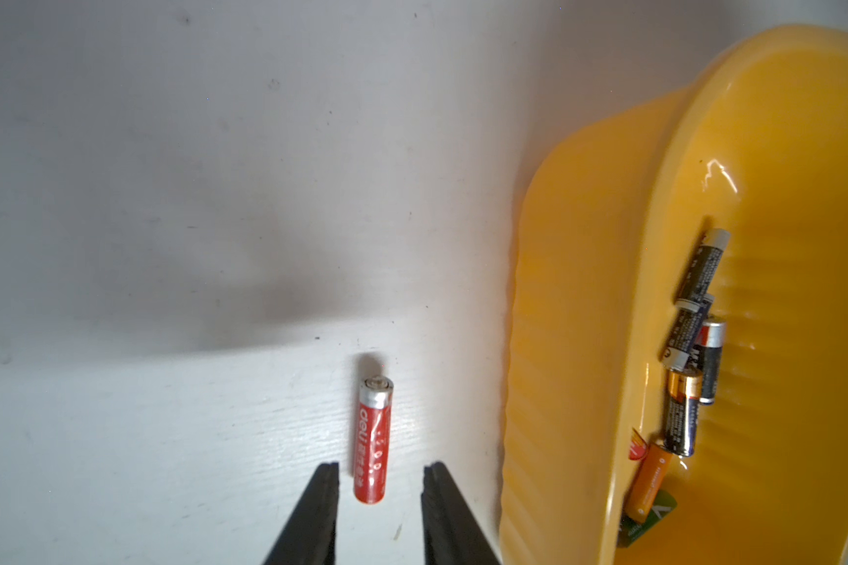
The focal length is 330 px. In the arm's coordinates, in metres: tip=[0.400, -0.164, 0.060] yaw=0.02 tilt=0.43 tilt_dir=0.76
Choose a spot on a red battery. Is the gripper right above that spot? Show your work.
Red battery: at (373, 442)
Spot straight below the gripper: (353, 409)
Offset right in the picture: about 0.007 m
Offset up in the picture: about -0.012 m
Picture right, in the arm's axes = (cos(yaw), sin(yaw)) = (cos(0.02), sin(0.02)) = (1.000, 0.020)
Picture up, in the arm's axes = (-sin(yaw), cos(yaw)) = (-0.020, 1.000)
Move = offset right * picture right + offset up * picture up = 0.007 * (1.000, 0.020) + (-0.012) * (-0.020, 1.000) = (0.007, -0.012) m
Target = tip + move = (0.400, -0.164) + (0.007, -0.012) = (0.407, -0.176) m
Distance to move = sqrt(0.007^2 + (-0.012)^2) = 0.014 m
Lined up (within 0.02 m)? 0.014 < 0.02, so yes
